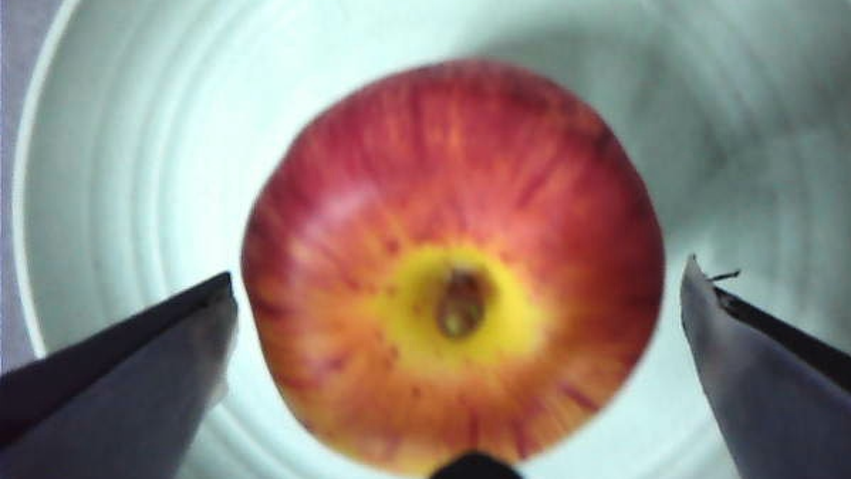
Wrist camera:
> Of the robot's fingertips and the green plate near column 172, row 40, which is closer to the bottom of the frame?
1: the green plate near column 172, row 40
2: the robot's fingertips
2
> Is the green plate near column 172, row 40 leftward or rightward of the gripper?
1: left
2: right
1
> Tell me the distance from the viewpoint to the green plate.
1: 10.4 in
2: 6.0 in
2
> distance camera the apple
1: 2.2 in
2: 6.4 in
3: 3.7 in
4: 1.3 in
3
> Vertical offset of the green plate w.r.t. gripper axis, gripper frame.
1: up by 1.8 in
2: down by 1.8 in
1
